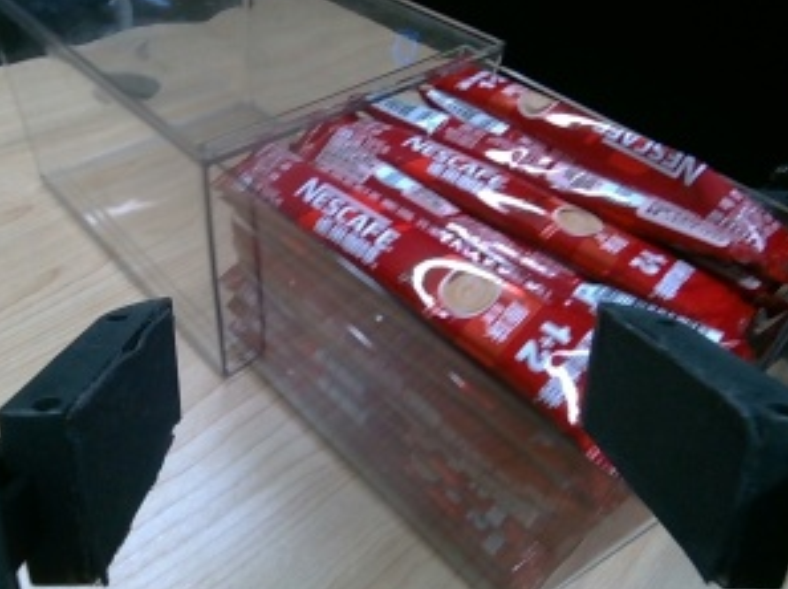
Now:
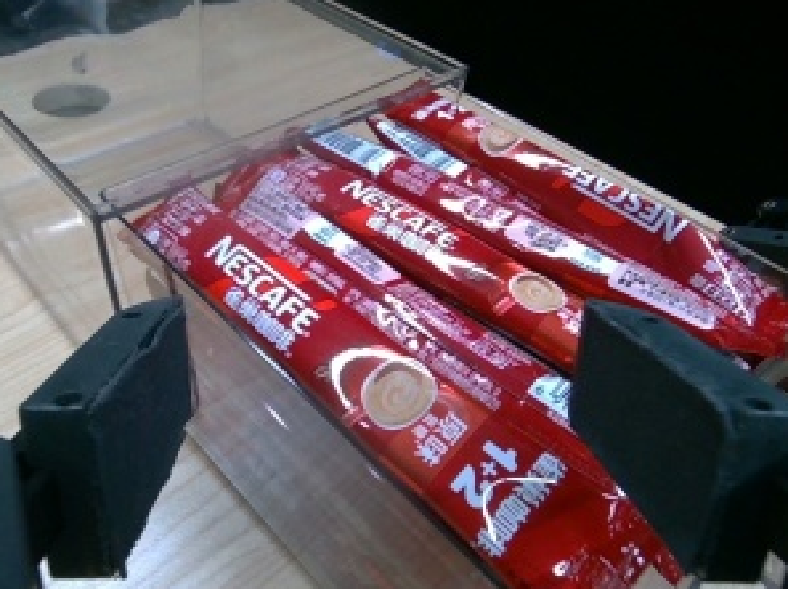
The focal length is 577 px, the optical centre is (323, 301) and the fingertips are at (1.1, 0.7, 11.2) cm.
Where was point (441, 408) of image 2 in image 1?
[505, 299]
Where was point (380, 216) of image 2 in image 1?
[438, 164]
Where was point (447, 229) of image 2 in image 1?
[497, 173]
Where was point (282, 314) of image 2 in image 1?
[367, 235]
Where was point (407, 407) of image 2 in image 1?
[477, 300]
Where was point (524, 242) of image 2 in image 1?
[563, 183]
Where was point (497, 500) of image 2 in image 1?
[554, 366]
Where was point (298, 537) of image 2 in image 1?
[364, 450]
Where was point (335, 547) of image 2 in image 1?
[402, 449]
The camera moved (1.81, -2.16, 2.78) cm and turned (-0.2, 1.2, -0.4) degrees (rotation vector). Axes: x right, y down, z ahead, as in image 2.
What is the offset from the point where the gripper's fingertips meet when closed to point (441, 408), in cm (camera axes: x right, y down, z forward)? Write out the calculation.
In image 1: (505, 299)
Lens distortion: small
With the camera's turn undone = (505, 299) rotated by (0.2, -1.2, 0.4) degrees = (492, 298)
Disparity in y = 298 - 408 = -110 px
Pixels from centre = 298 - 301 = -3 px
Depth = (focal length · move down - pixels from centre · move ahead) / disparity = (577 · (-2.16) - (-3) · 2.78) / (-110) = (-1246.32 - (-8.34)) / (-110) = -1237.98 / (-110) = 11.3 cm
Right of the camera = (x - centre x) · depth / focal length = (441 - 323) · 11.3 / 577 = 2.3 cm
Down from the camera = (y - centre y) · depth / focal length = (408 - 301) · 11.3 / 577 = 2.1 cm
Offset = (right, down, depth) - fingertips = (2.3, 2.1, 11.3) - (1.1, 0.7, 11.2) = (1.2, 1.4, 0.1) cm
Between the fingers? maybe
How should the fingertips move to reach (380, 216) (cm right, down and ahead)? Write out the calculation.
In image 1: (438, 164)
Lens distortion: small
With the camera's turn undone = (438, 164) rotated by (0.2, -1.2, 0.4) degrees = (427, 163)
Disparity in y = 163 - 216 = -53 px
Pixels from centre = 163 - 301 = -138 px
Depth = (focal length · move down - pixels from centre · move ahead) / disparity = (577 · (-2.16) - (-138) · 2.78) / (-53) = (-1246.32 - (-383.64)) / (-53) = -862.68 / (-53) = 16.3 cm
Right of the camera = (x - centre x) · depth / focal length = (380 - 323) · 16.3 / 577 = 1.6 cm
Down from the camera = (y - centre y) · depth / focal length = (216 - 301) · 16.3 / 577 = -2.4 cm
Offset = (right, down, depth) - fingertips = (1.6, -2.4, 16.3) - (1.1, 0.7, 11.2) = (0.5, -3.1, 5.1) cm
Between the fingers? no
